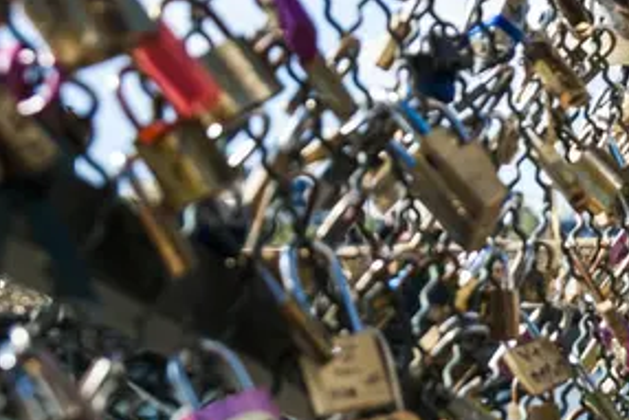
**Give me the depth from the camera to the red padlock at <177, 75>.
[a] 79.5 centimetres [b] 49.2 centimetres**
[a]

